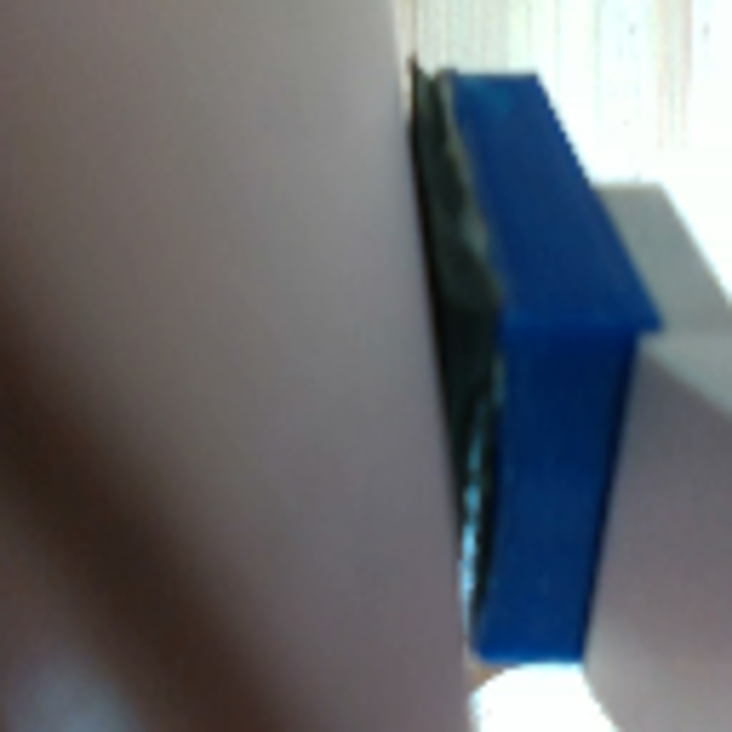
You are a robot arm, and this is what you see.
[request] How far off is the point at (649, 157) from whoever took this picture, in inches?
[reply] About 21.6 in
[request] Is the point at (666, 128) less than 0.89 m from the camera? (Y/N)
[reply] Y
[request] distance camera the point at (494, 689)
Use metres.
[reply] About 0.682 m
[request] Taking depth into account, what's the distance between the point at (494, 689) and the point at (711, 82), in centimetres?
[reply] About 44.0 cm
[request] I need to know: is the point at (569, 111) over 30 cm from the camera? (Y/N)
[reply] Y
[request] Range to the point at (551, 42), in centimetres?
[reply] About 53.2 cm
